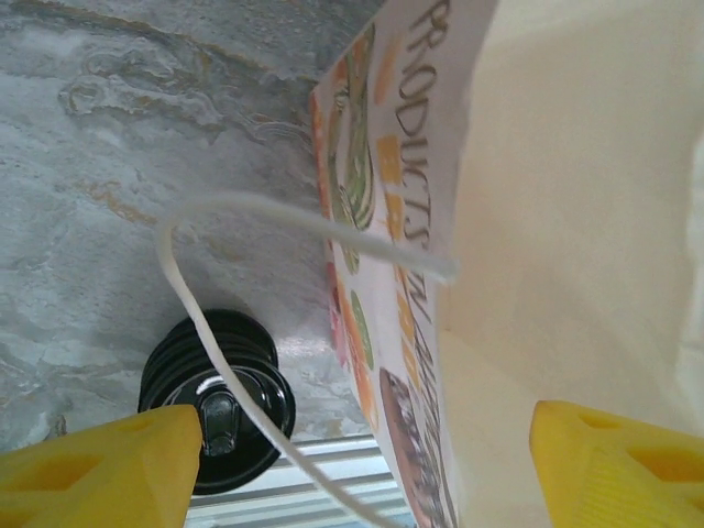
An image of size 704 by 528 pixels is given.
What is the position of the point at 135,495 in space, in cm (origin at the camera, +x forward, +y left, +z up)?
(6.9, 3.6, -3.7)

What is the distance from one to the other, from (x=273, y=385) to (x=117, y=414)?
6.39 inches

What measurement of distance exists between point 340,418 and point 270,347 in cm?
11.4

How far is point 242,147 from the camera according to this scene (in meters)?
0.323

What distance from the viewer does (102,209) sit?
0.307 m

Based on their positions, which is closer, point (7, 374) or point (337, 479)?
point (7, 374)

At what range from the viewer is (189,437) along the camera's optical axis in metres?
0.089

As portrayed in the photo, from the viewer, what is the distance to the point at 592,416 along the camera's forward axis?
8.1 cm

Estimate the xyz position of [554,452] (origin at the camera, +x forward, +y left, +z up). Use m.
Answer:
(0.083, -0.038, -0.036)

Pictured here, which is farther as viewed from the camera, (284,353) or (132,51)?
(284,353)

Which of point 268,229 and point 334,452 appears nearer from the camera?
point 268,229

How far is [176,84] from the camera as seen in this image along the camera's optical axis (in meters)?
0.303

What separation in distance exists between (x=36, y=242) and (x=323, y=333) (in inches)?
8.72

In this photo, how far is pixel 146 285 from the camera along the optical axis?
1.066 feet

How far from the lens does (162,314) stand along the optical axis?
1.089 ft

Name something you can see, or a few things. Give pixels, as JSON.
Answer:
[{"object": "paper bag", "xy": [571, 221]}]

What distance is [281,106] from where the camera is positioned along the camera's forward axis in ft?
1.062

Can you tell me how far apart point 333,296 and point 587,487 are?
0.288 metres
